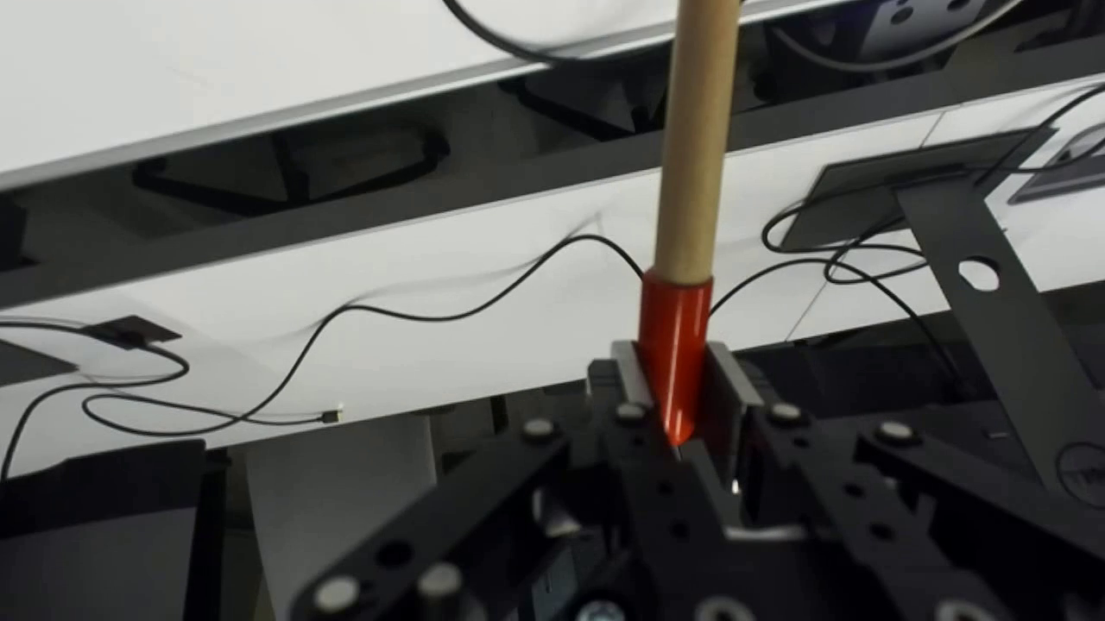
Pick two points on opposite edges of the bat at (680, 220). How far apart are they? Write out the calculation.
True span ~ 1.4 cm
Endpoints: (658, 218), (716, 224)
Span in pixels = sqrt((716 - 658)**2 + (224 - 218)**2) = 58 px
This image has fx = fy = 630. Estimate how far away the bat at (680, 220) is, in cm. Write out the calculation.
Distance from the camera = focal length * true span / span in pixels = 630 * 1.4 / 58 = 15.2 cm
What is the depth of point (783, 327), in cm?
112.1
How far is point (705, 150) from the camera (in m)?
0.149
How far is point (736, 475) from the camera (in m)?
0.141
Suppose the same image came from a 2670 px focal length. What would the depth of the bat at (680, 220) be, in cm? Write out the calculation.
Distance from the camera = focal length * true span / span in pixels = 2670 * 1.4 / 58 = 64.4 cm
